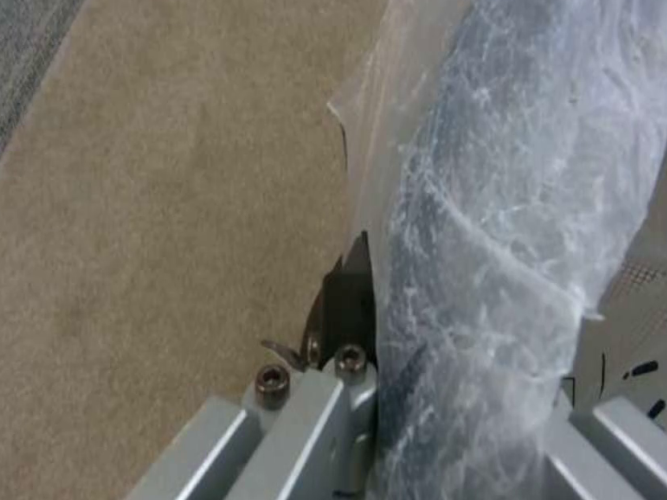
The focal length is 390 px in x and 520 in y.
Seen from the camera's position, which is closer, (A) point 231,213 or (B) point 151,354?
(B) point 151,354

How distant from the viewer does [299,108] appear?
472 millimetres

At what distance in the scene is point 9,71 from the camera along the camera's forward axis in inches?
18.18

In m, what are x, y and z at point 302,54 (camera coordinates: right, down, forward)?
(-0.037, -0.183, 0.497)

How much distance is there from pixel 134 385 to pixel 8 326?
0.420 ft

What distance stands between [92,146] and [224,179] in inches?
5.79

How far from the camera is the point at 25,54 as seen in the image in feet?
1.545

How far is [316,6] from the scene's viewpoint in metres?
0.523

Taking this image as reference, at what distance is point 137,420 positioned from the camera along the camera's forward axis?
355 millimetres

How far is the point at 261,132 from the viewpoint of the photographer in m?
0.457

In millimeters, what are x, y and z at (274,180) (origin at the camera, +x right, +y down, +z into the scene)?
(-64, -57, 440)

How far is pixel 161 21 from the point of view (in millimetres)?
494

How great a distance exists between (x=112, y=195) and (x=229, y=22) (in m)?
0.216

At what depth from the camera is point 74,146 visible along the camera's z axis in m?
0.432

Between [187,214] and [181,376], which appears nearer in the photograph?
[181,376]

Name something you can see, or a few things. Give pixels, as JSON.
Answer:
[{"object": "liner", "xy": [502, 215]}]

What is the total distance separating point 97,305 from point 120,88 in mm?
196
